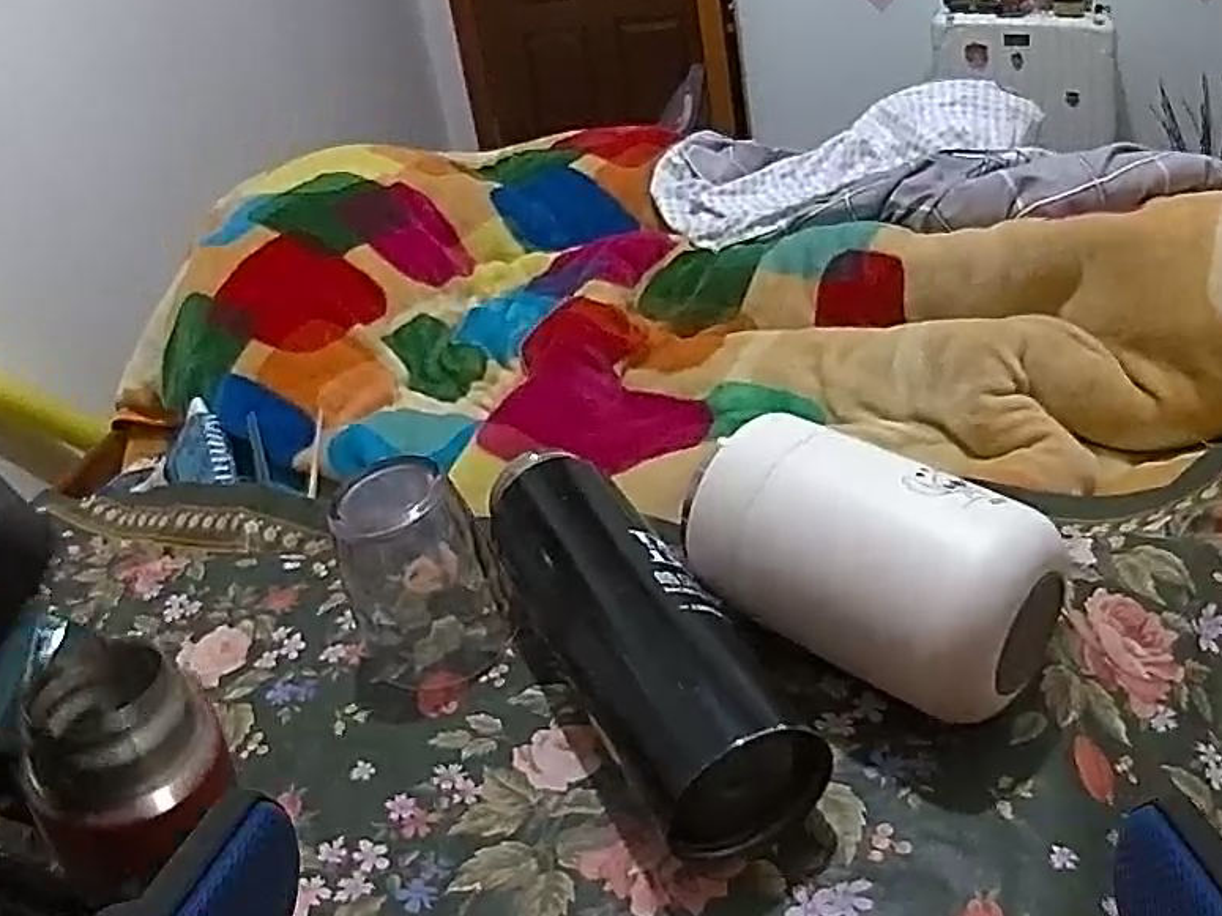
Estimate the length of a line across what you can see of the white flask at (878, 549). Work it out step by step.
Actual size ≈ 7.7 cm
Endpoints: (831, 662), (915, 463)
Apparent size = √((915 − 831)² + (662 − 463)²) = 216 px
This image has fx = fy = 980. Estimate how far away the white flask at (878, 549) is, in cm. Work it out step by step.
Depth = focal length × actual size / apparent size = 980 × 7.7 / 216 = 34.9 cm
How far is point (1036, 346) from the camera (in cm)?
65.4
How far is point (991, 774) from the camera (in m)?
0.332
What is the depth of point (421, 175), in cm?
104.0
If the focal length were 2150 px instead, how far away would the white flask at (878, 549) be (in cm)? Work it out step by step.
Depth = focal length × actual size / apparent size = 2150 × 7.7 / 216 = 76.6 cm
